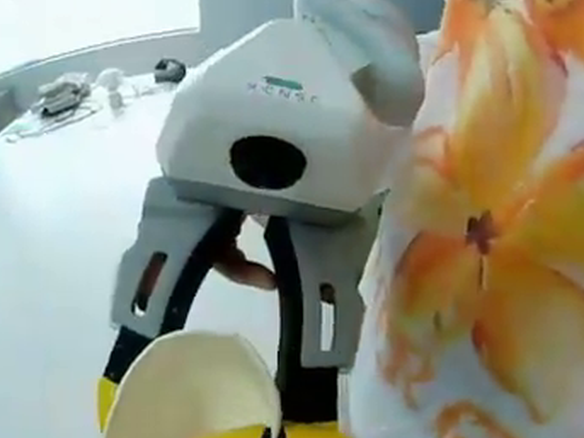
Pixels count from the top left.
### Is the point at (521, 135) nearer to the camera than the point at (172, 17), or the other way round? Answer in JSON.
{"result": "point at (521, 135)"}

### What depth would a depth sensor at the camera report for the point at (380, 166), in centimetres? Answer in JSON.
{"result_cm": 11.7}

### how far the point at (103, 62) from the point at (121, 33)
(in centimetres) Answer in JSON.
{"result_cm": 21.3}

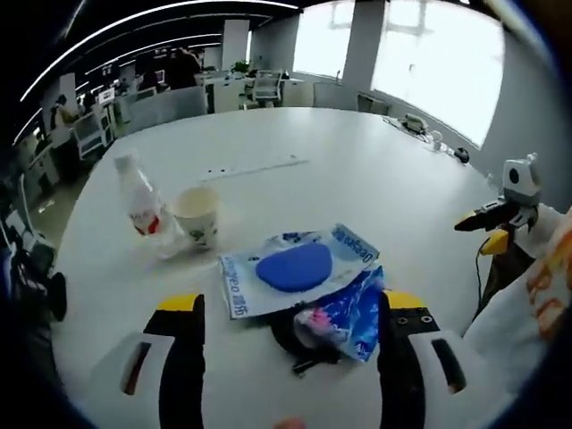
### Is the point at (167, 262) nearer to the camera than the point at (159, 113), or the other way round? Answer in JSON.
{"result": "point at (167, 262)"}

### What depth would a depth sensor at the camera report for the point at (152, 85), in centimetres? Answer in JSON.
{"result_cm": 158.8}

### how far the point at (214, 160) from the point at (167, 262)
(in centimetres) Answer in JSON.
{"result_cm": 31.1}

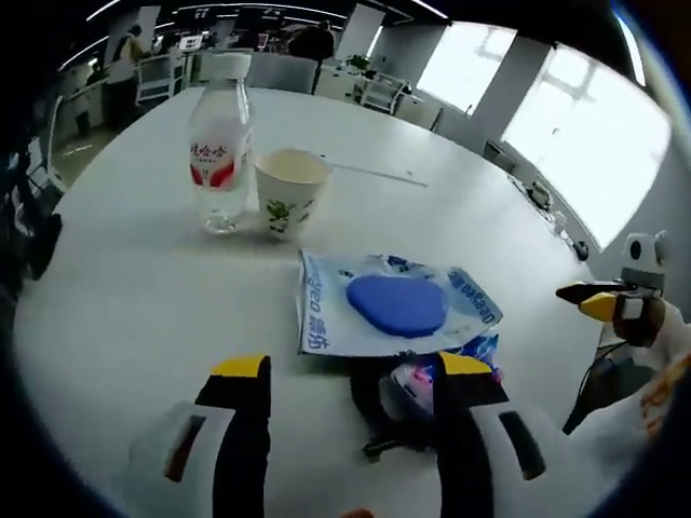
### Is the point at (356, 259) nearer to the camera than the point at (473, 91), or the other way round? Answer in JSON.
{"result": "point at (356, 259)"}

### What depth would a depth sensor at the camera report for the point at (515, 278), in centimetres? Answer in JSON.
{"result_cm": 36.6}

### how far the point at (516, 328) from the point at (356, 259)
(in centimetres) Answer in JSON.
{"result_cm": 27.9}

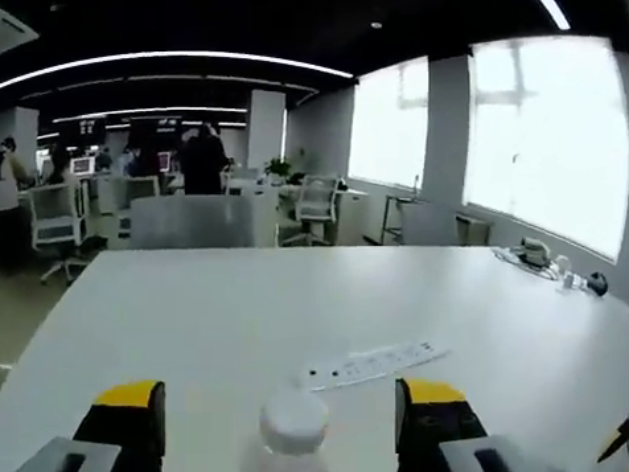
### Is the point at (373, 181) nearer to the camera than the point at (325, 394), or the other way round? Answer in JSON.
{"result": "point at (325, 394)"}

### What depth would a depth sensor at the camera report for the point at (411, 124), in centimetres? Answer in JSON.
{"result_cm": 326.5}

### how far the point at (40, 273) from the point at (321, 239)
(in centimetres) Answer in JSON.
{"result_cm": 333.6}

